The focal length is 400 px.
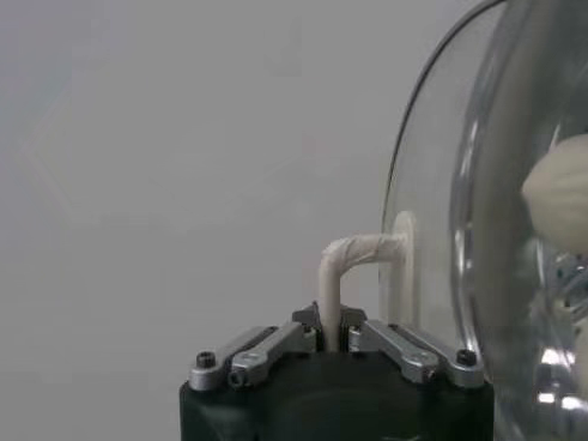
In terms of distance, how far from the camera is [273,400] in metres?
0.139

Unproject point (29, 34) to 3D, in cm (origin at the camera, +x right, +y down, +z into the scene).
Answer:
(-31.6, -22.2, 47.6)

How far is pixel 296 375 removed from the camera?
0.510 ft

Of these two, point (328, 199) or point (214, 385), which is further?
point (328, 199)

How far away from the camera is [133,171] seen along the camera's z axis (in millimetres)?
494

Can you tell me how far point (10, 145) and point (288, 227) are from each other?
0.352 meters

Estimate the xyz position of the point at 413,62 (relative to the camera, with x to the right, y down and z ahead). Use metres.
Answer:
(0.157, -0.206, 0.512)

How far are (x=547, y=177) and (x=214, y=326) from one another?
407 millimetres

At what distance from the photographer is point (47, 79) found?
1.574 feet

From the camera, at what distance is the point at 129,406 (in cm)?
50.4

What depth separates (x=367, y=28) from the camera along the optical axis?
50.5 cm

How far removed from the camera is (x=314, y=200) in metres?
0.511

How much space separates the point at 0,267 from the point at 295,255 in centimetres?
36.6

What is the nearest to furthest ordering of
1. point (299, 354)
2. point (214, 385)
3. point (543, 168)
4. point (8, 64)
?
1. point (214, 385)
2. point (299, 354)
3. point (543, 168)
4. point (8, 64)

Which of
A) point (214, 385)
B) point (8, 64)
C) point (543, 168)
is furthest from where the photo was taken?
point (8, 64)

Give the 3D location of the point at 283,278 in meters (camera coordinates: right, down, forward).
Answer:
(-0.014, 0.075, 0.512)

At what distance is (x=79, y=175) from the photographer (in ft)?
1.605

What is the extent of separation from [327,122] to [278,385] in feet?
1.340

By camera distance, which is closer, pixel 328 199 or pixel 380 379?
pixel 380 379

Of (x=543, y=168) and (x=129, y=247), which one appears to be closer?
(x=543, y=168)

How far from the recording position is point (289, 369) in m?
0.160

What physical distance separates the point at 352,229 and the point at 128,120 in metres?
0.313

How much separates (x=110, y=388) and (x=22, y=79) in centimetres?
39.5
